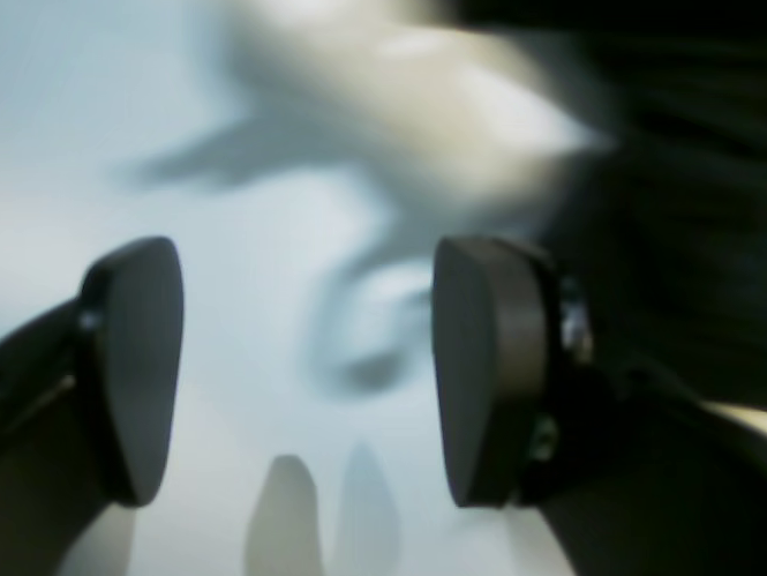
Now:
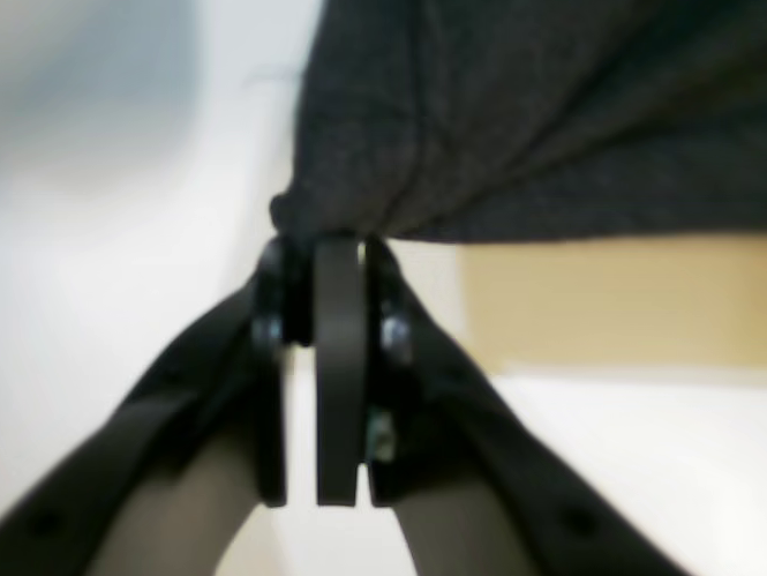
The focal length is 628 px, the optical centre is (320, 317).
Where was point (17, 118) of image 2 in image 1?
out of view
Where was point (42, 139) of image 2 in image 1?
out of view
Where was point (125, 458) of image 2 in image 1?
on the gripper
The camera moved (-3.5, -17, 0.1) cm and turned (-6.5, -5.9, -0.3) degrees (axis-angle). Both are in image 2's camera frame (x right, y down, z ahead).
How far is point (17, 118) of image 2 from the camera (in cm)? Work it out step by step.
Match in image 1: out of view, so can't triangulate
Depth ≈ 25.0 cm
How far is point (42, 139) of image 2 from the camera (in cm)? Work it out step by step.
Match in image 1: out of view, so can't triangulate
Depth ≈ 24.7 cm
